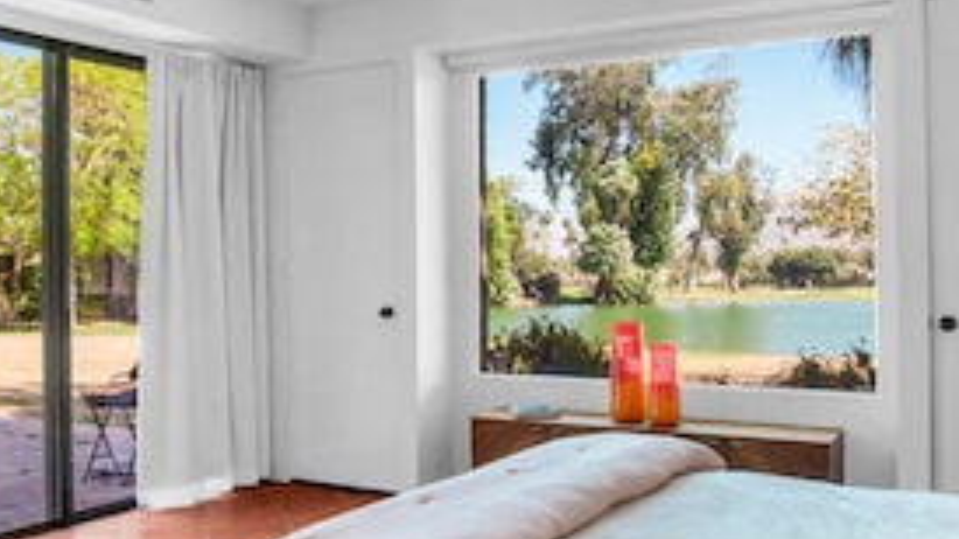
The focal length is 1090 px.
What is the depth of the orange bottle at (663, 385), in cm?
476.2
